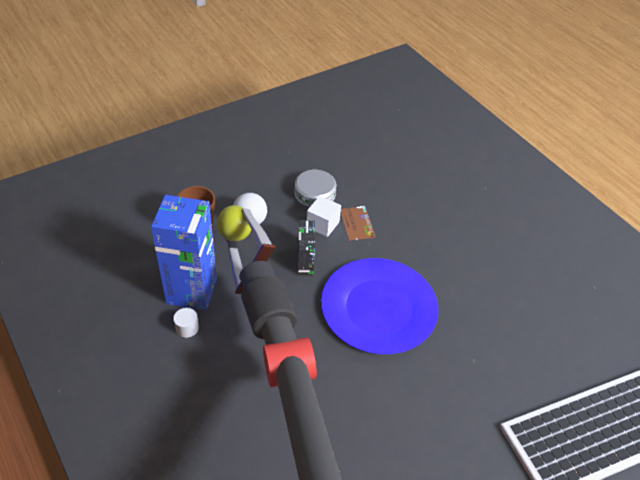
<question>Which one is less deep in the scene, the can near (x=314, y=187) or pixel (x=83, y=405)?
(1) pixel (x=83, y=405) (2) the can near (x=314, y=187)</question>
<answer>1</answer>
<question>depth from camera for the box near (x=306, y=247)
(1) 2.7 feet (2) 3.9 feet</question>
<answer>2</answer>
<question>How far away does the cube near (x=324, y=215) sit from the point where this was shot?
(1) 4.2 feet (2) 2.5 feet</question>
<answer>1</answer>
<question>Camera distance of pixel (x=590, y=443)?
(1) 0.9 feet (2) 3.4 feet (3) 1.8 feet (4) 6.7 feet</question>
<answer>2</answer>
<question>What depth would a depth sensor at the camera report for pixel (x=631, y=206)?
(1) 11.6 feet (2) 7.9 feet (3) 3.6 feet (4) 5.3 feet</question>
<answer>2</answer>
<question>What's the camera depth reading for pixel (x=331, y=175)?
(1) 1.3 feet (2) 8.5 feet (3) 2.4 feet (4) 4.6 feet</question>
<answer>4</answer>
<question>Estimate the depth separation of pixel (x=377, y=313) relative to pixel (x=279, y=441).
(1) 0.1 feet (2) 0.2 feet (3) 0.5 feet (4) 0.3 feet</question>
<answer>3</answer>
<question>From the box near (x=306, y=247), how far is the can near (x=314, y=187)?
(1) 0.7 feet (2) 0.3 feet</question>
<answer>1</answer>
